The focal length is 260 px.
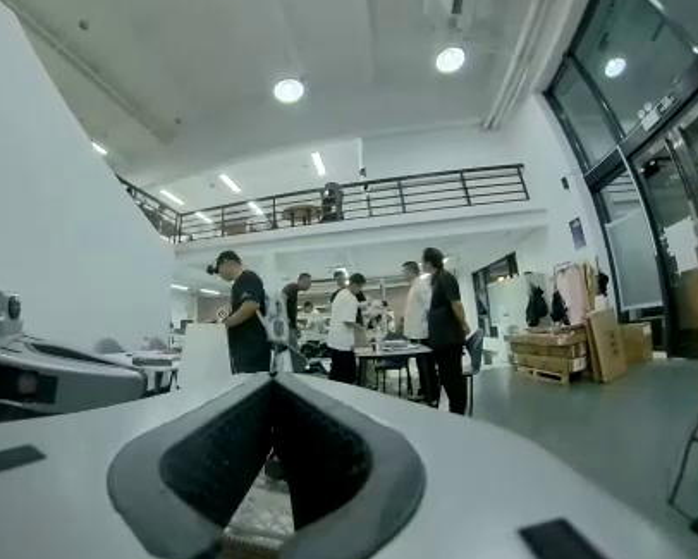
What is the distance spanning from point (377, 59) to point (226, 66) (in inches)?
119.29

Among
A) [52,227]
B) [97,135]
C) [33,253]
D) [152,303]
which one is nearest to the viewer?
[33,253]

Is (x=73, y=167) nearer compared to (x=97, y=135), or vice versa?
(x=73, y=167)

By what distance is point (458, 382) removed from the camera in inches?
89.90

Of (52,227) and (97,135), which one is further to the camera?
(97,135)

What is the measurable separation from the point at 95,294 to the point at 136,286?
68.4 centimetres

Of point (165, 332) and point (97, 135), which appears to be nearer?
point (165, 332)

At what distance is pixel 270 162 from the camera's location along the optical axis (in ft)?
21.25

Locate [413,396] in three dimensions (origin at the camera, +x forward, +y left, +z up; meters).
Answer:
(3.064, -0.787, -1.356)

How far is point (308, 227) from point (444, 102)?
409.1 centimetres

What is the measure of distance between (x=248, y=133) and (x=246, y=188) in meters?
2.60

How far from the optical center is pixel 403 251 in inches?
212.47

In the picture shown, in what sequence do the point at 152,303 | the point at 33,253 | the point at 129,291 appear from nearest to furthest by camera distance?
the point at 33,253
the point at 129,291
the point at 152,303

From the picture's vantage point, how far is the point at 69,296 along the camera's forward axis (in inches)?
57.63

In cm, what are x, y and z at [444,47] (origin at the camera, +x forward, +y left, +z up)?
(405.4, -219.0, 436.1)

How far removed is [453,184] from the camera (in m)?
4.96

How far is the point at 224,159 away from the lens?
17.145ft

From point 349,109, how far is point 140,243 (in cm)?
496.0

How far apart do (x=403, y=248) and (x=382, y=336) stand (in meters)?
3.12

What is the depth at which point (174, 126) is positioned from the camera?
15.453ft

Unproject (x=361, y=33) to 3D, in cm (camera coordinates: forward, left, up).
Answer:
(365.3, -54.2, 439.0)

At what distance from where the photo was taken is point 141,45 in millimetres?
2558

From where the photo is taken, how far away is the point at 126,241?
2277 millimetres
